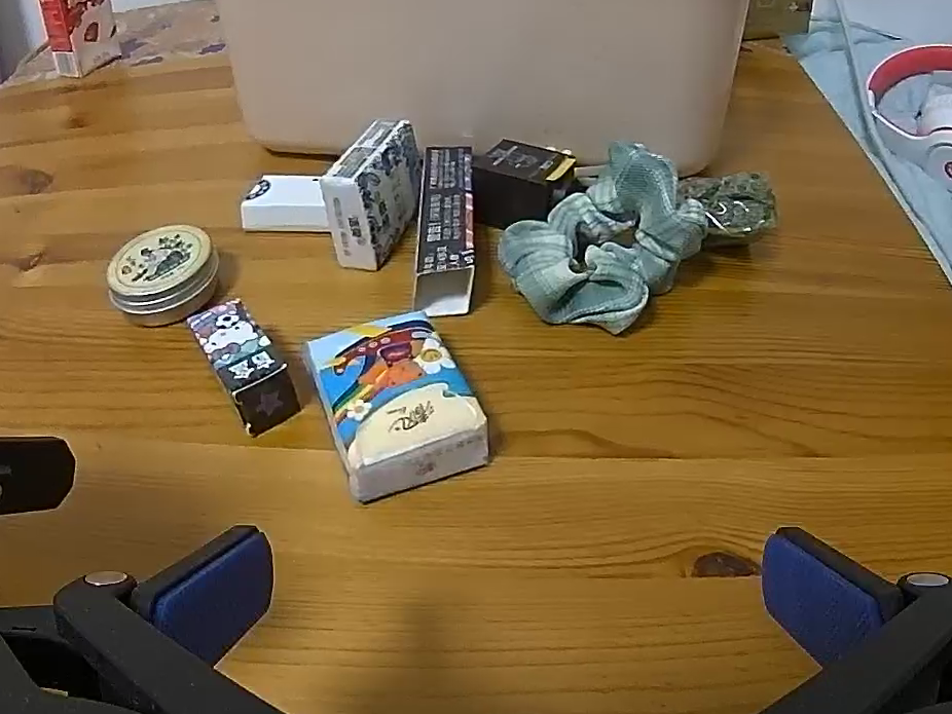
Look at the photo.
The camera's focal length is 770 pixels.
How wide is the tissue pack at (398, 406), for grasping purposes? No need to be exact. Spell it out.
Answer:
forty-eight millimetres
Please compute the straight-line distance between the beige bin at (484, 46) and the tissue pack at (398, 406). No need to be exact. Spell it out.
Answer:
one hundred ninety-five millimetres
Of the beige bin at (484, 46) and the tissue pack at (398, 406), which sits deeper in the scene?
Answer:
the beige bin
